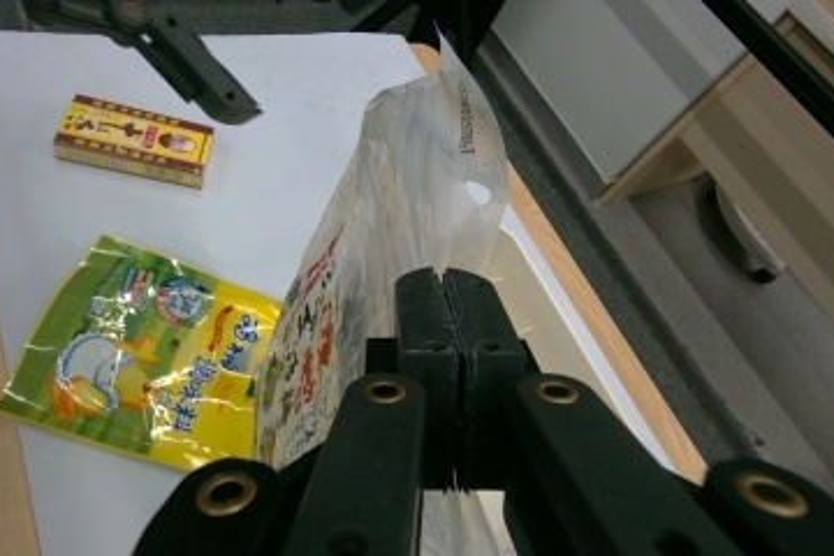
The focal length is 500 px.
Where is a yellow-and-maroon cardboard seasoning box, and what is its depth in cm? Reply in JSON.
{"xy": [114, 135], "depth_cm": 43.8}
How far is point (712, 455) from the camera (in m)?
1.260
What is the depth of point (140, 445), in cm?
34.1
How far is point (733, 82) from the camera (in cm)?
122.6
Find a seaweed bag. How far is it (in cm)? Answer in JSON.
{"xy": [144, 350], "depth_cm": 36.2}
